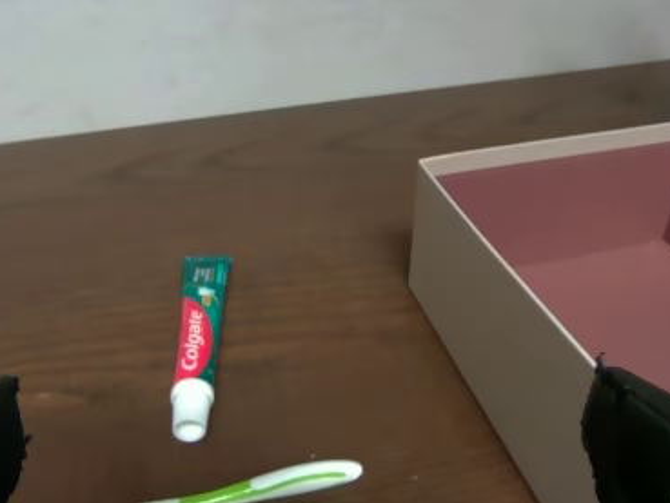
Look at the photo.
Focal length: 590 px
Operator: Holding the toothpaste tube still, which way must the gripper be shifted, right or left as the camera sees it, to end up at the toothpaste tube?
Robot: left
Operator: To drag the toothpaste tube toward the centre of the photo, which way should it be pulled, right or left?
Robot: right
